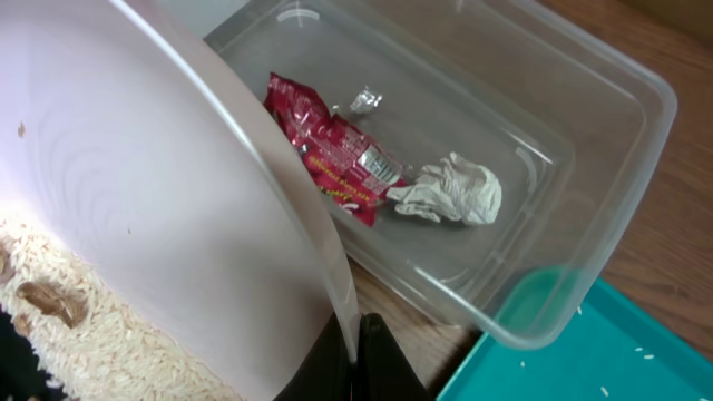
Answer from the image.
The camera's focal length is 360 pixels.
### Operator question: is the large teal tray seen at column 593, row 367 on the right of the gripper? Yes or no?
Yes

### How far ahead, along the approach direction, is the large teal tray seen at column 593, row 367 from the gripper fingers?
Approx. 0.104 meters

